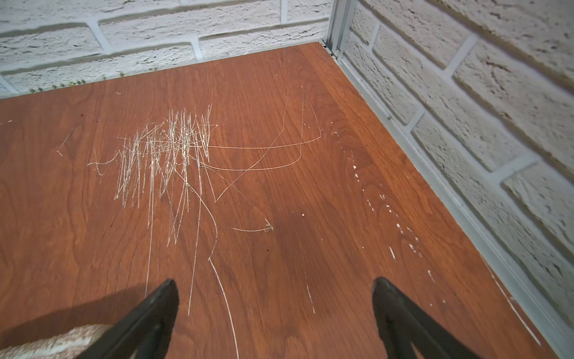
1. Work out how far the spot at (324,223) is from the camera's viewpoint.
21.5 cm
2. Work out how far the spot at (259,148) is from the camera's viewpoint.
26.7 cm
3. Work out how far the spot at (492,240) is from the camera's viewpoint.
22.0 cm
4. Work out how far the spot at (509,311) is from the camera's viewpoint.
17.6 cm
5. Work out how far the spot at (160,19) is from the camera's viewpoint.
32.2 cm
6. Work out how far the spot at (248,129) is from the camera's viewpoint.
28.3 cm
